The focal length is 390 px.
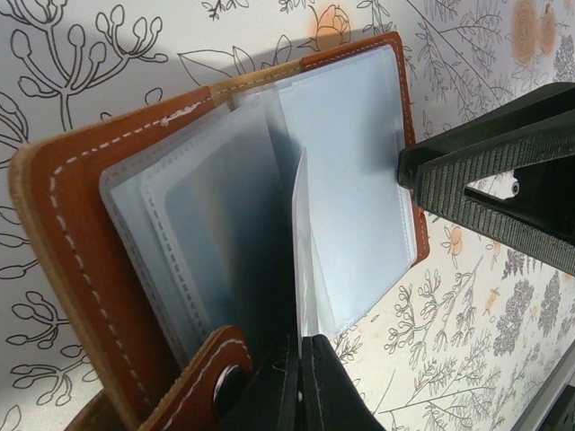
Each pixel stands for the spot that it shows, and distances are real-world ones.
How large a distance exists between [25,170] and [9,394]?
2.41 inches

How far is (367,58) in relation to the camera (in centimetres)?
13.7

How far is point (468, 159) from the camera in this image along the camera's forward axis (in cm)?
12.5

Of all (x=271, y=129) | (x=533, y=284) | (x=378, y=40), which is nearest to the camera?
(x=271, y=129)

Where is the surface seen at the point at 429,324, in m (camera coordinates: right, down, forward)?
(0.078, 0.060, 0.211)

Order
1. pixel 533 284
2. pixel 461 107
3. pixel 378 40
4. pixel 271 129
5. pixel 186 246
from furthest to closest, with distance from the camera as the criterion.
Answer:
pixel 533 284, pixel 461 107, pixel 378 40, pixel 271 129, pixel 186 246

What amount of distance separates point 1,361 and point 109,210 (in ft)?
0.165

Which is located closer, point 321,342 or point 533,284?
point 321,342

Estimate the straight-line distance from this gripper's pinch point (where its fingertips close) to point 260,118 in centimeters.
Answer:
6.3

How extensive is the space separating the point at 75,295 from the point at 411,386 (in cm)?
19.4

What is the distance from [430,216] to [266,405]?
0.158 metres

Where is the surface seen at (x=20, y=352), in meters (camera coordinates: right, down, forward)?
(-0.061, 0.031, 0.089)

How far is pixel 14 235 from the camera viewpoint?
3.36 inches

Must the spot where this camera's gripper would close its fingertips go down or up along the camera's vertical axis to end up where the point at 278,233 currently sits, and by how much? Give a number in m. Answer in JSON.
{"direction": "up", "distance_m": 0.029}

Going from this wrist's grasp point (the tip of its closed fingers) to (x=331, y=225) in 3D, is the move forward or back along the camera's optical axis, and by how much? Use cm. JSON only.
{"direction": "forward", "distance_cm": 4.0}

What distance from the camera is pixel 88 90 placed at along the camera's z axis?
0.090m

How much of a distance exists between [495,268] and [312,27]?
209mm

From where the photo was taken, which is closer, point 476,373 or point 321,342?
point 321,342

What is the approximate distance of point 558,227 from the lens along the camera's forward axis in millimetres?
157

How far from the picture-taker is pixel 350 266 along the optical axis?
14.7 centimetres

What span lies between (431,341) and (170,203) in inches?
7.35

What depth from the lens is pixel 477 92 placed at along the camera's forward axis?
0.209 meters

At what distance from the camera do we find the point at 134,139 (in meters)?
0.075

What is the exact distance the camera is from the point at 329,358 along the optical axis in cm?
7.7

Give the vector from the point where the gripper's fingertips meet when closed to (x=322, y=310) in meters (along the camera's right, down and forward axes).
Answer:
(0.009, 0.000, 0.044)

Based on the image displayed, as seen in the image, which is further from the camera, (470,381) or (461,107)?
(470,381)

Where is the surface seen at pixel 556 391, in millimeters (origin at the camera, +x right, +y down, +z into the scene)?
(282, 185, 399)
